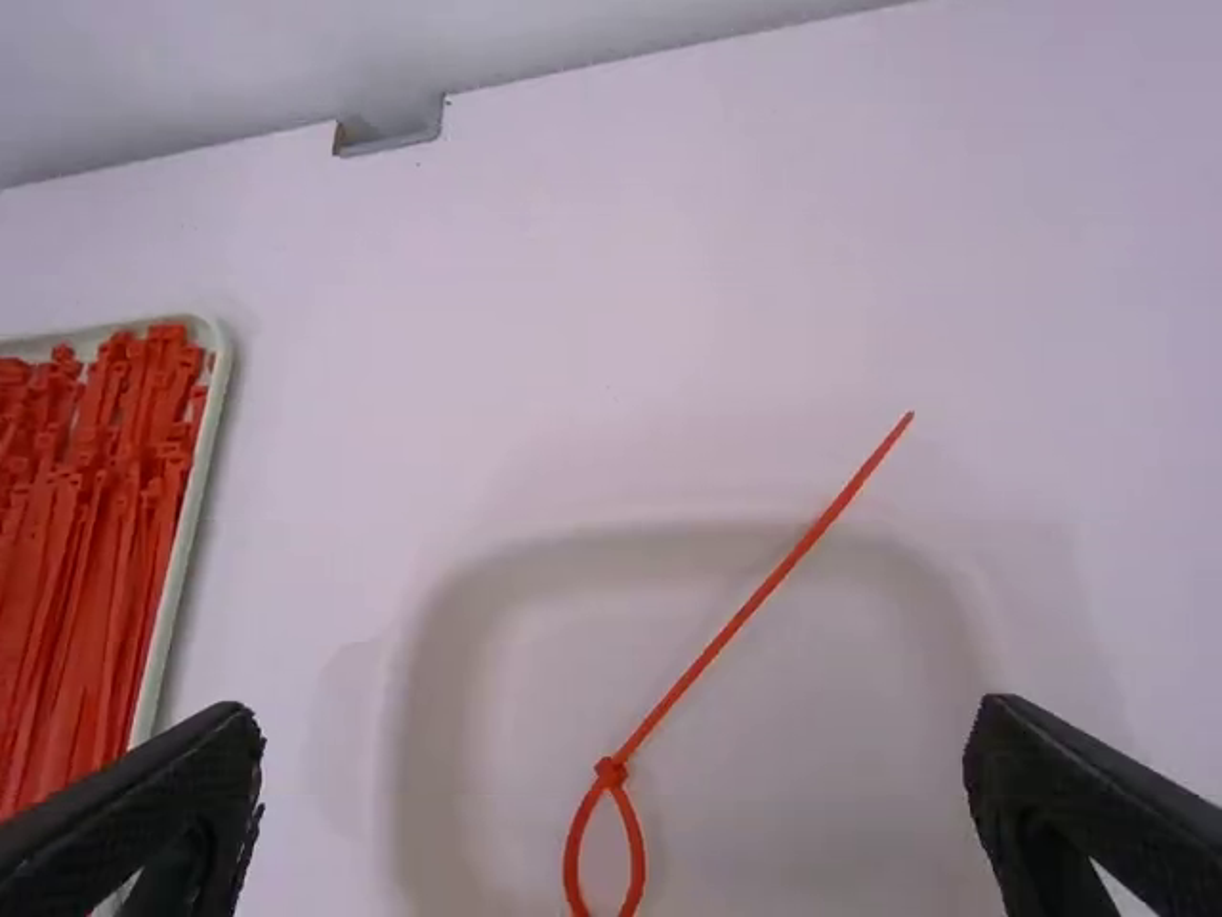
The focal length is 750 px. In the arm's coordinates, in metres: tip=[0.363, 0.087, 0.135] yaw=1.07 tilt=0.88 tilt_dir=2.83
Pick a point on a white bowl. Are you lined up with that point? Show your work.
White bowl: pixel (478, 631)
Spot straight below the gripper: (737, 770)
Error right in the image ≈ -0.089 m
Error up in the image ≈ 0.048 m
Image right, in the arm's axes = (cos(yaw), sin(yaw)) = (cos(1.07), sin(1.07)) = (0.480, 0.877)
Image up, in the arm's axes = (-sin(yaw), cos(yaw)) = (-0.877, 0.480)
Move = error right × image right + error up × image up = -0.089 × (0.480, 0.877) + 0.048 × (-0.877, 0.480) = (-0.085, -0.055) m
Target = tip + move = (0.363, 0.087) + (-0.085, -0.055) = (0.278, 0.032) m
Length of the move = √((-0.085)² + (-0.055)²) = 0.101 m
Lined up (within 0.02 m)? 0.101 ≥ 0.02, so no
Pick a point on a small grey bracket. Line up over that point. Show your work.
Small grey bracket: pixel (390, 136)
Spot straight below the gripper: (737, 770)
Error right in the image ≈ -0.171 m
Error up in the image ≈ 0.333 m
Image right, in the arm's axes = (cos(yaw), sin(yaw)) = (cos(1.07), sin(1.07)) = (0.480, 0.877)
Image up, in the arm's axes = (-sin(yaw), cos(yaw)) = (-0.877, 0.480)
Move = error right × image right + error up × image up = -0.171 × (0.480, 0.877) + 0.333 × (-0.877, 0.480) = (-0.374, 0.010) m
Target = tip + move = (0.363, 0.087) + (-0.374, 0.010) = (-0.011, 0.097) m
Length of the move = √((-0.374)² + 0.010²) = 0.374 m
Already lined up (within 0.02 m)? 0.374 ≥ 0.02, so no
